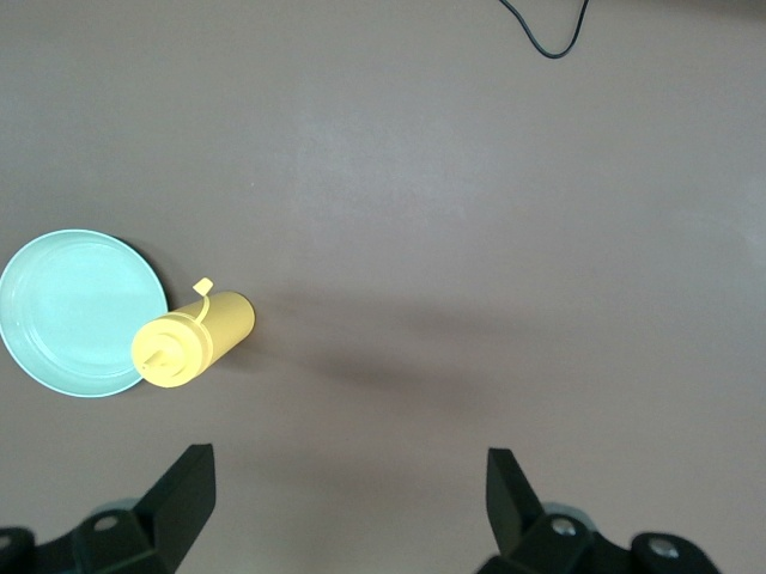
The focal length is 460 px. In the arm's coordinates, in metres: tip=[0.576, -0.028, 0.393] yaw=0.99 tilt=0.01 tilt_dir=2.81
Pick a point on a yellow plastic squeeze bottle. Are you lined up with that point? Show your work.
Yellow plastic squeeze bottle: at (176, 346)
Going straight down, the gripper lands at: (374, 302)
Gap right in the image ≈ -0.163 m
Gap up in the image ≈ -0.010 m
Image right, in the arm's axes = (cos(yaw), sin(yaw)) = (cos(0.99), sin(0.99)) = (0.549, 0.836)
Image up, in the arm's axes = (-sin(yaw), cos(yaw)) = (-0.836, 0.549)
Move = gap right × image right + gap up × image up = -0.163 × (0.549, 0.836) + (-0.010) × (-0.836, 0.549) = (-0.081, -0.142) m
New position = tip + move = (0.576, -0.028) + (-0.081, -0.142) = (0.495, -0.170) m
Length of the move = √((-0.081)² + (-0.142)²) = 0.163 m
Lined up (within 0.02 m)? 0.163 ≥ 0.02, so no
